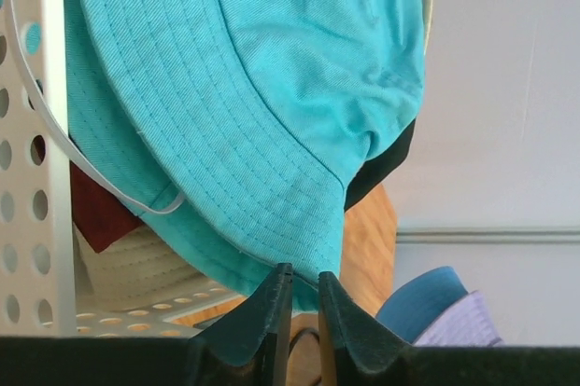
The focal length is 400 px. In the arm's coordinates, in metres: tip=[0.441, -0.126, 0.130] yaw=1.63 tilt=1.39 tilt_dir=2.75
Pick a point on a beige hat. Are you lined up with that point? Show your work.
Beige hat: at (137, 270)
Going straight down, the gripper lands at: (232, 279)
Gap right in the image: about -0.005 m
Gap up in the image: about 0.003 m
Image right, in the arm's axes = (cos(yaw), sin(yaw)) = (cos(1.63), sin(1.63)) = (-0.059, 0.998)
Image up, in the arm's axes = (-sin(yaw), cos(yaw)) = (-0.998, -0.059)
Move = gap right * image right + gap up * image up = -0.005 * (-0.059, 0.998) + 0.003 * (-0.998, -0.059) = (-0.003, -0.005) m
Goal = tip + move = (0.441, -0.126) + (-0.003, -0.005) = (0.438, -0.131) m
Distance to move = sqrt((-0.003)^2 + (-0.005)^2) = 0.006 m
Lined up (within 0.02 m)? 0.006 < 0.02, so yes
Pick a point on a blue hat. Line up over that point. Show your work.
Blue hat: at (427, 292)
Going straight down, the gripper lands at: (232, 279)
Gap right in the image: about 0.261 m
Gap up in the image: about 0.010 m, ignoring height (the point only appears below the landing spot because of the viewpoint)
Image right, in the arm's axes = (cos(yaw), sin(yaw)) = (cos(1.63), sin(1.63)) = (-0.059, 0.998)
Image up, in the arm's axes = (-sin(yaw), cos(yaw)) = (-0.998, -0.059)
Move = gap right * image right + gap up * image up = 0.261 * (-0.059, 0.998) + 0.010 * (-0.998, -0.059) = (-0.025, 0.260) m
Goal = tip + move = (0.441, -0.126) + (-0.025, 0.260) = (0.416, 0.134) m
Distance to move = sqrt((-0.025)^2 + 0.260^2) = 0.261 m
Lined up already (within 0.02 m)? 0.261 >= 0.02, so no
